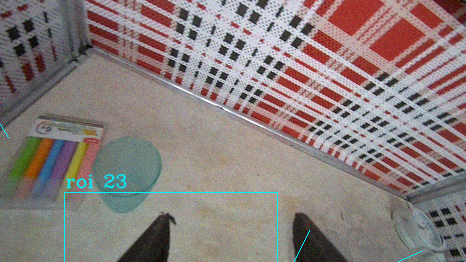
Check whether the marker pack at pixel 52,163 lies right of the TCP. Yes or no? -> No
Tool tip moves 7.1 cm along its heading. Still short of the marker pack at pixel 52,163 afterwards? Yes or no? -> Yes
